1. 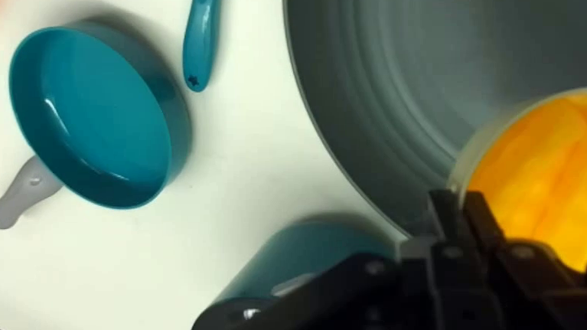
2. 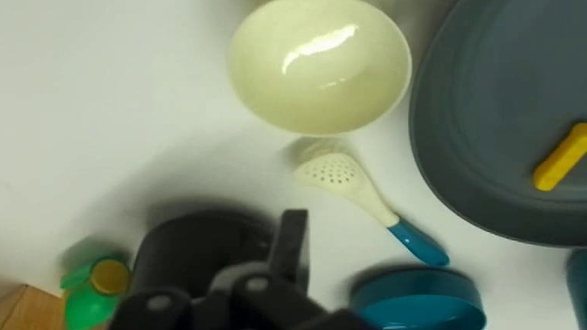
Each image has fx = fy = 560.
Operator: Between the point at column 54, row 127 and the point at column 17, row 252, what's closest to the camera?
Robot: the point at column 54, row 127
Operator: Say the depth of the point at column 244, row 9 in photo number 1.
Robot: ~0.288 meters
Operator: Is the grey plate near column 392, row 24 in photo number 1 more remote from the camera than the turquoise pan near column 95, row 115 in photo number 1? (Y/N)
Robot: N
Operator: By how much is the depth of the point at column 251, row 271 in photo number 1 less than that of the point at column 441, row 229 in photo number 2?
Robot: 0.124 meters
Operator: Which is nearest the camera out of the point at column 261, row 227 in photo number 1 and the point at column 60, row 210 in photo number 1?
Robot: the point at column 261, row 227 in photo number 1
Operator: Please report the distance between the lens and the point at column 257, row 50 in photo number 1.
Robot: ~0.296 meters
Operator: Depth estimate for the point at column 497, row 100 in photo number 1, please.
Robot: ~0.253 meters
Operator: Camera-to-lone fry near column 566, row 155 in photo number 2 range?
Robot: ~0.317 meters
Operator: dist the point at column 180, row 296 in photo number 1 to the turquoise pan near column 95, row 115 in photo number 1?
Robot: ~0.138 meters
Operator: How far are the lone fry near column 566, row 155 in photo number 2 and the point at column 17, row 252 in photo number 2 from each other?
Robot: ~0.397 meters
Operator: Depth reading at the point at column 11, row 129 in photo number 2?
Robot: ~0.345 meters
